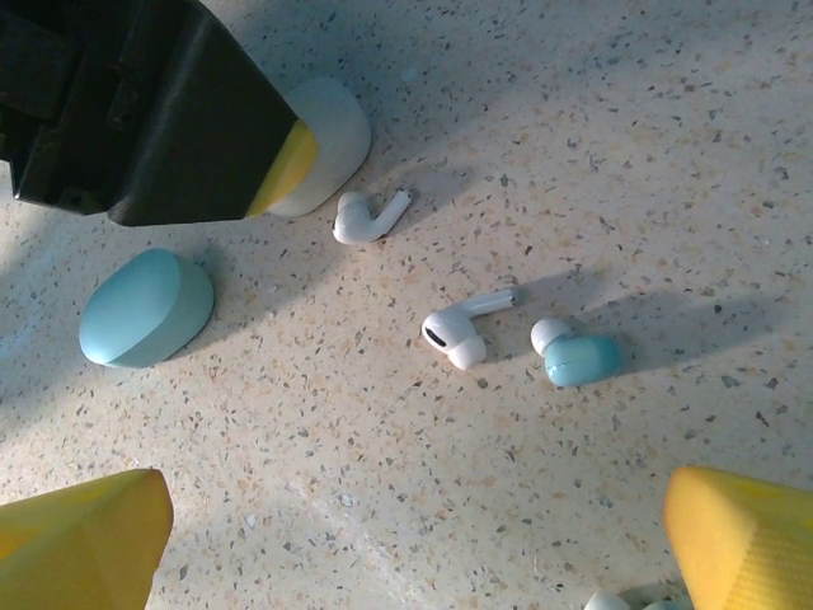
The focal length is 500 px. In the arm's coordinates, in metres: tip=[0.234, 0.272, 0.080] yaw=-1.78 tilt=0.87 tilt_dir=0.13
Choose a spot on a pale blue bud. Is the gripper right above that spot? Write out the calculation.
Pale blue bud: at (578, 357)
Going straight down, the gripper lands at: (498, 490)
Offset right in the image: about 0.029 m
Offset up in the image: about 0.036 m
Image right, in the arm's axes = (cos(yaw), sin(yaw)) = (cos(-1.78), sin(-1.78)) = (-0.208, -0.978)
Image up, in the arm's axes = (-sin(yaw), cos(yaw)) = (0.978, -0.208)
Move = offset right * image right + offset up * image up = 0.029 * (-0.208, -0.978) + 0.036 * (0.978, -0.208) = (0.029, -0.036) m
New position = tip + move = (0.234, 0.272) + (0.029, -0.036) = (0.263, 0.236) m
Length of the move = sqrt(0.029^2 + (-0.036)^2) = 0.046 m
Lined up (within 0.02 m)? 0.046 >= 0.02, so no
